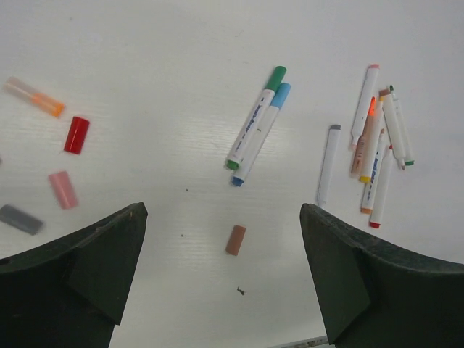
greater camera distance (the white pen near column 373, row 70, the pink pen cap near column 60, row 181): the white pen
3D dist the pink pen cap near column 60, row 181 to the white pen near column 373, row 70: 36.5 cm
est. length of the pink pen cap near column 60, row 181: 3.1 cm
